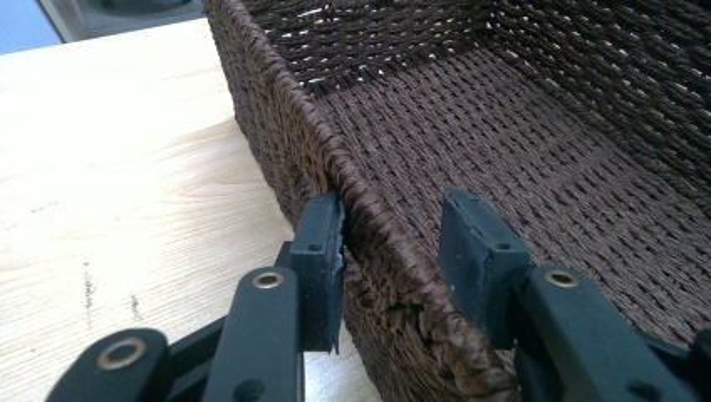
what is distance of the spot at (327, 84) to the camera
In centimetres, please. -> about 29.5cm
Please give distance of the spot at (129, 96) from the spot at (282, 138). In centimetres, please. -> about 21.3cm
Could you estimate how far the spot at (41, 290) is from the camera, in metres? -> about 0.191m
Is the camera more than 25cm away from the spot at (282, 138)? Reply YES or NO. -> NO
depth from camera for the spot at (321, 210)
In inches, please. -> about 3.6in
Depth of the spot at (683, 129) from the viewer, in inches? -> about 9.1in
